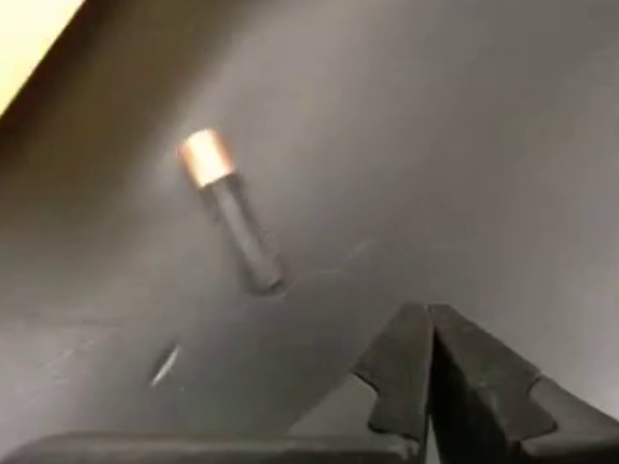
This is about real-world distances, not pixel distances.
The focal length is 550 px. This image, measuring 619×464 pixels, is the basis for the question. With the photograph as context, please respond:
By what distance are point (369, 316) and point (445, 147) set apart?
6.4 cm

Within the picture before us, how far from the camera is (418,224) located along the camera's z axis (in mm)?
186

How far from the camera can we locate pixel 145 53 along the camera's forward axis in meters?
0.183

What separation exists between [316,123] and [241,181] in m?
0.032

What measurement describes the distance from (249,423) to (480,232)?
0.324 ft

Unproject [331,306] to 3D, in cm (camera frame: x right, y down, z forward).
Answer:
(0.8, 2.4, 18.1)

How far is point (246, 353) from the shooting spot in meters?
0.177

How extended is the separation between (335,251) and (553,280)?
0.260 ft

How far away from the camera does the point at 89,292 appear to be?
174 mm

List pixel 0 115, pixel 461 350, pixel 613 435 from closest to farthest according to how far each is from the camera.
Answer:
pixel 613 435, pixel 461 350, pixel 0 115

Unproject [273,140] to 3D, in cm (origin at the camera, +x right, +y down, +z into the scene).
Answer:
(-1.1, -3.0, 18.4)

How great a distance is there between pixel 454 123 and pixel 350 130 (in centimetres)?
3.7

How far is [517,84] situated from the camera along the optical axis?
194mm

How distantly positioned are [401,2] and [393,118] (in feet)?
0.140

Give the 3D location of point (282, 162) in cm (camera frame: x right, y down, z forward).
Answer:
(-0.8, -2.3, 18.4)

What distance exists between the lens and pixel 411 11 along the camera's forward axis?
0.634 feet

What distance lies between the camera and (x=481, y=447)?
6.5 cm

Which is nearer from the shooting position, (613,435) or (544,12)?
(613,435)

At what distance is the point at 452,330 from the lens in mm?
89

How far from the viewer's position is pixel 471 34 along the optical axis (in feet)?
0.638

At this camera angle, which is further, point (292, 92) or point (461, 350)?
point (292, 92)

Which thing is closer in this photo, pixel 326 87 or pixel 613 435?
pixel 613 435

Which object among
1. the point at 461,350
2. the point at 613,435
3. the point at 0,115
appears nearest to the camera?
the point at 613,435
